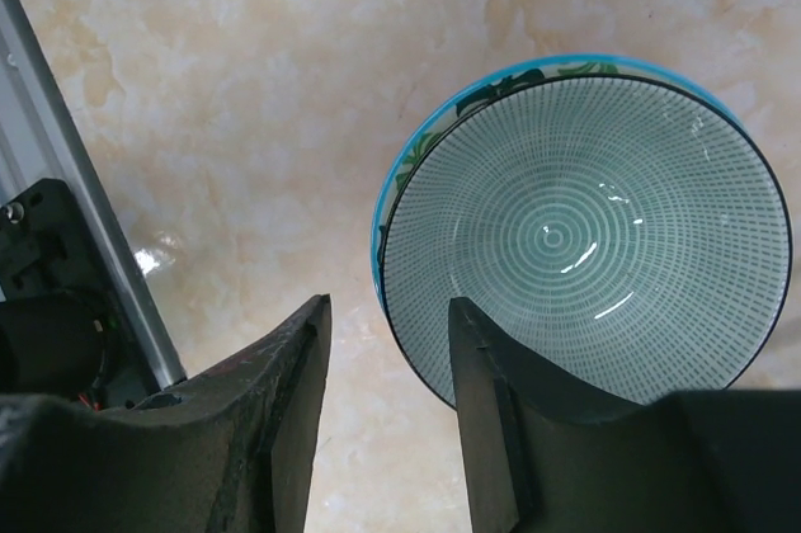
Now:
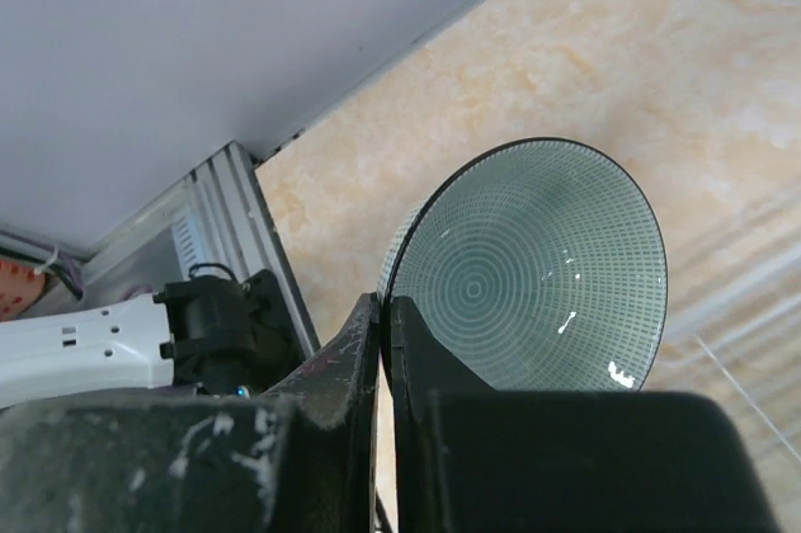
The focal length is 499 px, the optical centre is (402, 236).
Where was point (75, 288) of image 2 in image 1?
out of view
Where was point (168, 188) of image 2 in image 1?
out of view
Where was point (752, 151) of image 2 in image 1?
out of view
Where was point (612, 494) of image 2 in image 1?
on the gripper
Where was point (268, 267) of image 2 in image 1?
[57, 172]
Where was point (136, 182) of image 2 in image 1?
out of view
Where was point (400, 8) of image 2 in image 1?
out of view
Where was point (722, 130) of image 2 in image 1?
out of view
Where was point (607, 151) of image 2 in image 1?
out of view
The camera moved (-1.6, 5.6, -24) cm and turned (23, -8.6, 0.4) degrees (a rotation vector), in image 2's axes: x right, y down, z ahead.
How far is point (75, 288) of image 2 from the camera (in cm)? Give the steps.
Same point in image 1: out of view, so can't triangulate
Estimated depth ≈ 68.3 cm
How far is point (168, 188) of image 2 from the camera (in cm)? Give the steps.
Same point in image 1: out of view, so can't triangulate
Estimated depth ≈ 68.9 cm
